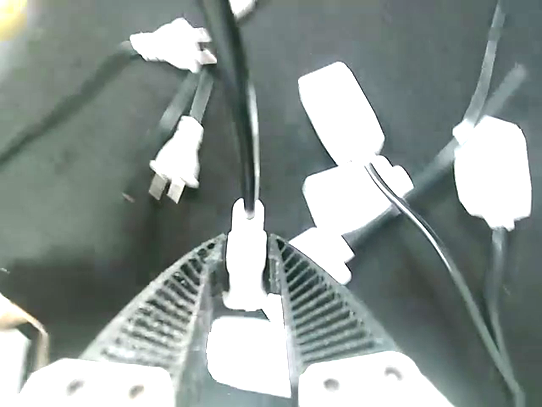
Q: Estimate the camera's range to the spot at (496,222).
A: That's 21.4 cm.
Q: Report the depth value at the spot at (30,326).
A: I'd say 22.3 cm.
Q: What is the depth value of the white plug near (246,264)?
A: Maybe 12.3 cm.
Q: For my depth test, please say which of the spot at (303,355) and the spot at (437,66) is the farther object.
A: Probably the spot at (437,66).
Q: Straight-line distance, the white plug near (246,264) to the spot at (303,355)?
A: The distance is about 4.3 cm.
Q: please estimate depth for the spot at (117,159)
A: I'd estimate 24.7 cm.
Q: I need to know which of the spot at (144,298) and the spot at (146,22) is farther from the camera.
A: The spot at (146,22) lies farther out.
